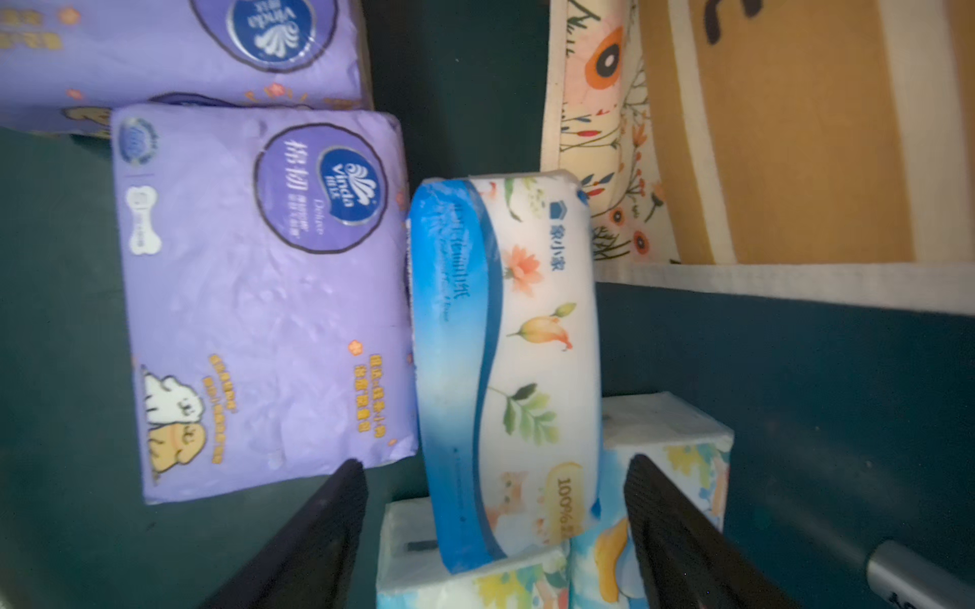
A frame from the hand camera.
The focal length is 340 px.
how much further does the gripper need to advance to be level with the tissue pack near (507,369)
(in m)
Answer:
Approx. 0.033 metres.
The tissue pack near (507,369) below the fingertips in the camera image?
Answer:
No.
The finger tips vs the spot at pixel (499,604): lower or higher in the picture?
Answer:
Higher.
